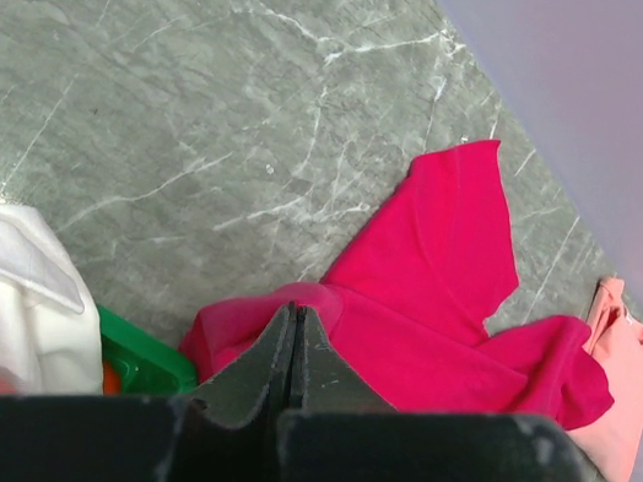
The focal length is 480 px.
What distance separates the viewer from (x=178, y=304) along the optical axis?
12.80 inches

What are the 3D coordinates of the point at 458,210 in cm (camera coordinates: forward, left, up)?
(51.3, -14.5, 3.2)

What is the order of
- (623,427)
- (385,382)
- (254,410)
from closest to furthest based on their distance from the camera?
1. (254,410)
2. (385,382)
3. (623,427)

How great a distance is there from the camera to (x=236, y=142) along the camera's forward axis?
35.6 cm

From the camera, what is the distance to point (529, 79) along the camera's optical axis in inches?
21.28

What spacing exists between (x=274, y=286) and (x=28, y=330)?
0.190 m

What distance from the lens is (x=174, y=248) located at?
1.066 ft

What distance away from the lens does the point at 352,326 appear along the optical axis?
1.321ft

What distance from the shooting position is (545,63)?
1.688 ft

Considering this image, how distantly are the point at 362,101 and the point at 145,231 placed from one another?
22.8 cm

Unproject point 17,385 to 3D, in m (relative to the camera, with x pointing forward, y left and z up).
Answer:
(0.197, 0.127, -0.061)

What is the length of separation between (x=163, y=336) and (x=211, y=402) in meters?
0.262

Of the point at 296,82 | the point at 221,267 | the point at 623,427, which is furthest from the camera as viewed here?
the point at 623,427

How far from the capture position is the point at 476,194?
53.5 cm

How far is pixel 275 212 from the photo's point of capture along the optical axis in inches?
14.76

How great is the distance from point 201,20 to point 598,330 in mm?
667

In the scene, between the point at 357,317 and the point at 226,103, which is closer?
the point at 226,103

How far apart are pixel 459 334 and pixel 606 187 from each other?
0.309 metres

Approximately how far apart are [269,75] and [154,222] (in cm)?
14.7

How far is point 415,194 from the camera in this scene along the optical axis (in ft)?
1.516

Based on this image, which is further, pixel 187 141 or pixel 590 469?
pixel 590 469

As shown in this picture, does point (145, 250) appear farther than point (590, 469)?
No

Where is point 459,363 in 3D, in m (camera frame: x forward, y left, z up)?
(0.490, -0.142, -0.126)
